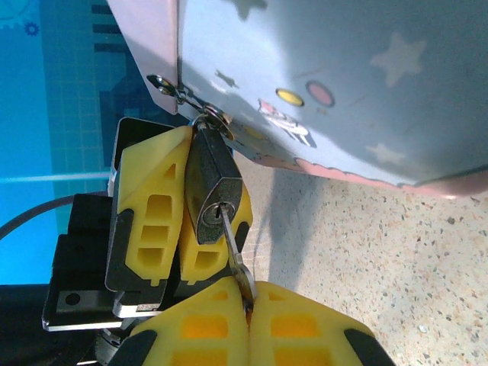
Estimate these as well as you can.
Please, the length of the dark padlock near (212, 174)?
4.2 cm

